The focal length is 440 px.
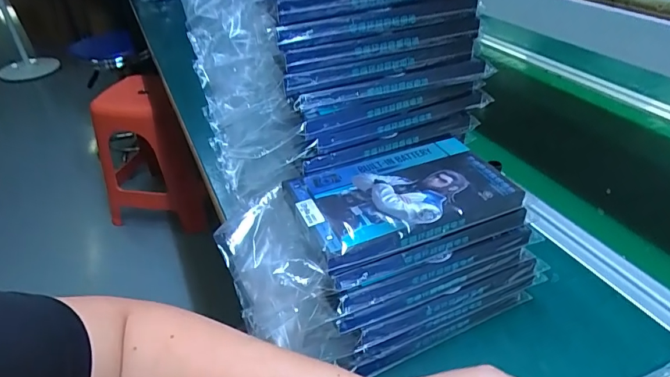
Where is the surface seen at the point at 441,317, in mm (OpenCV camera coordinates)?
(84, 102, 347)

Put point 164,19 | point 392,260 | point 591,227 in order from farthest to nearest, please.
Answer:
1. point 164,19
2. point 591,227
3. point 392,260

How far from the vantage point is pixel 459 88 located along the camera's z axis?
38.2cm

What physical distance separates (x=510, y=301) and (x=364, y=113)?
205mm

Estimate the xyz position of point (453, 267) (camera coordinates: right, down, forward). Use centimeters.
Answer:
(9.1, 6.0, 33.5)

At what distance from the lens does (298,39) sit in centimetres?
30.9

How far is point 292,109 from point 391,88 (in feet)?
0.273

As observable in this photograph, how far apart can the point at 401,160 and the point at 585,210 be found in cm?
25.9

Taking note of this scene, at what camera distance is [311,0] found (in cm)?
30.8

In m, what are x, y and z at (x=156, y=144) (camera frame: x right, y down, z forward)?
(-0.607, -0.149, 1.483)

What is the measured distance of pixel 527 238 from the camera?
1.151 ft

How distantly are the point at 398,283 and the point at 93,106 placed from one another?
1438 mm

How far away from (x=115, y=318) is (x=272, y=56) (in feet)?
0.708

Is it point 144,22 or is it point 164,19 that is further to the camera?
point 144,22

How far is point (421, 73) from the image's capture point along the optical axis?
35.8 cm

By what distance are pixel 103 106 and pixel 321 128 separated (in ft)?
4.528

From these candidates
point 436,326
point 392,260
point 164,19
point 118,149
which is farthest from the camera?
point 118,149

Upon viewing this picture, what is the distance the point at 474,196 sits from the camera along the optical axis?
0.330m

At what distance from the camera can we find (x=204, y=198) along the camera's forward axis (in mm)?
1509

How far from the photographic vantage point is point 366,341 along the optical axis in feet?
1.056

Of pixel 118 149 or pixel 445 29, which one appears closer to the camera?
pixel 445 29

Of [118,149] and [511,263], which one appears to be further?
[118,149]

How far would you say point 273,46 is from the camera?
0.318 metres
